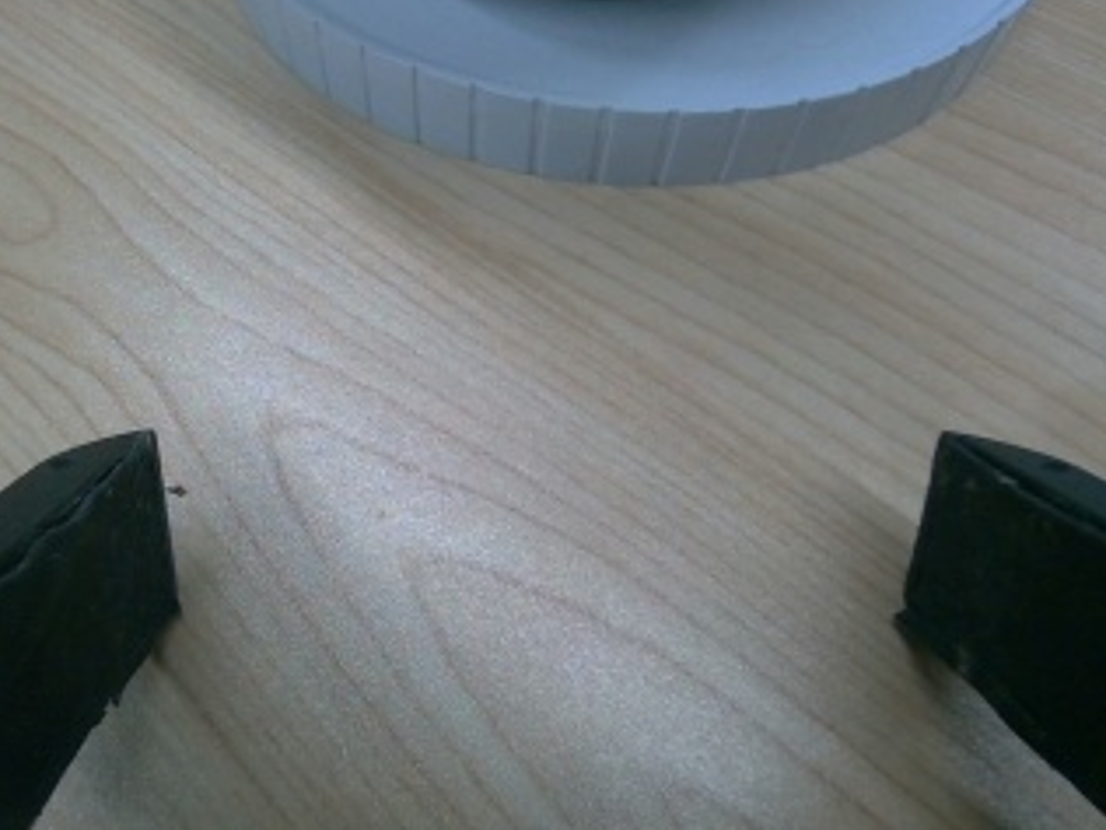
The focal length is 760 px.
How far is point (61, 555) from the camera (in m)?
0.06
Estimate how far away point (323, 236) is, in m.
0.12
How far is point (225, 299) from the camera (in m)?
0.12
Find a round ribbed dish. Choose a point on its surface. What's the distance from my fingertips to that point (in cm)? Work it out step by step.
Where the fingertips would meet: at (531, 453), depth: about 11.2 cm
Round ribbed dish: at (677, 85), depth: about 11.7 cm
Ahead = object depth - fingertip depth = 11.7 - 11.2 = 0.5 cm
Right of the fingertips: about 2.3 cm
Down from the fingertips: about -5.6 cm
Straight-line distance = sqrt(ahead^2 + right^2 + down^2) = sqrt(0.5^2 + 2.3^2 + (-5.6)^2) = 6.1 cm
